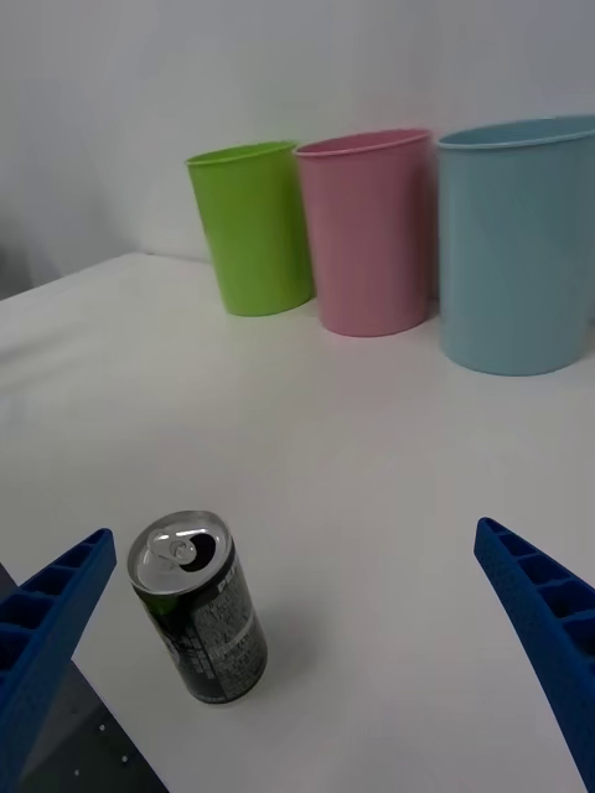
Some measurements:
the can at [200, 607] real width	53 mm.
the worktop at [311, 409] → the can at [200, 607] length	300 mm.
the can at [200, 607] vs the worktop at [311, 409] closest	The can.
